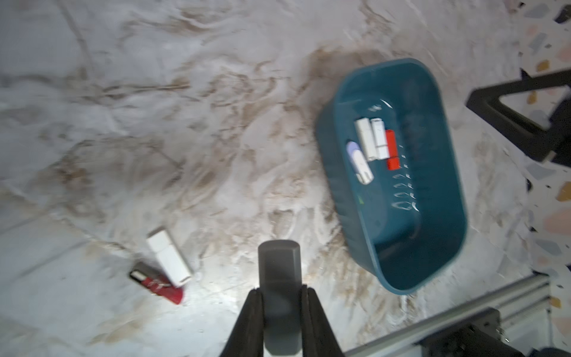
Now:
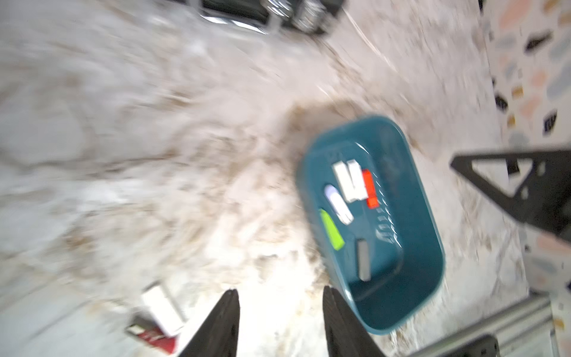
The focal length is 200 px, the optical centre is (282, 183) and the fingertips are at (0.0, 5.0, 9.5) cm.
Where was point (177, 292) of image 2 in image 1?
[184, 240]
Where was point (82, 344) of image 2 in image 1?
[78, 288]
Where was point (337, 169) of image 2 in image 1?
[361, 126]
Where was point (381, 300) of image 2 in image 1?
[398, 264]
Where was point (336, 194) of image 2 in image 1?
[358, 151]
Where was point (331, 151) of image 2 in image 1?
[356, 103]
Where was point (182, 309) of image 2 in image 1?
[190, 260]
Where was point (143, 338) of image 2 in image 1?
[148, 285]
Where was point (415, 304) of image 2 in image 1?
[432, 271]
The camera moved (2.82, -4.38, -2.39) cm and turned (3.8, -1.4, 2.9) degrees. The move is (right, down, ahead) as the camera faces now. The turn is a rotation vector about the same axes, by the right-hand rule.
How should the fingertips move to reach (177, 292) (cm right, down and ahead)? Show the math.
Match in image 1: (184, 240)
Lens distortion: small, but non-square pixels can throw off triangulation
Depth by eye ≈ 23.4 cm
Right of the camera ≈ -12.3 cm
Down from the camera ≈ 11.8 cm
From the fingertips = (right, down, depth) - fingertips = (-12.3, 11.8, 23.4) - (0.0, 5.0, 9.5) = (-12.3, 6.8, 13.9) cm
Would the fingertips close on that exact spot? no
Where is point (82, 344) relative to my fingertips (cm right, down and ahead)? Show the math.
Match in image 1: (78, 288)
Lens distortion: small, but non-square pixels can throw off triangulation
Depth by eye ≈ 20.4 cm
Right of the camera ≈ -20.5 cm
Down from the camera ≈ 15.3 cm
From the fingertips = (right, down, depth) - fingertips = (-20.5, 15.3, 20.4) - (0.0, 5.0, 9.5) = (-20.5, 10.3, 10.9) cm
Would the fingertips close on that exact spot? no
